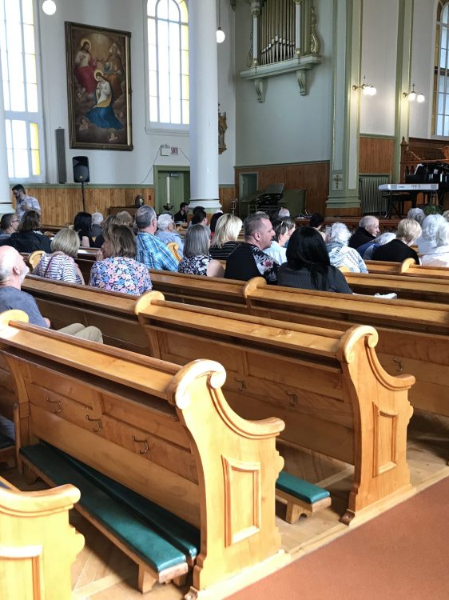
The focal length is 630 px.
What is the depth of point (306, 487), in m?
2.436
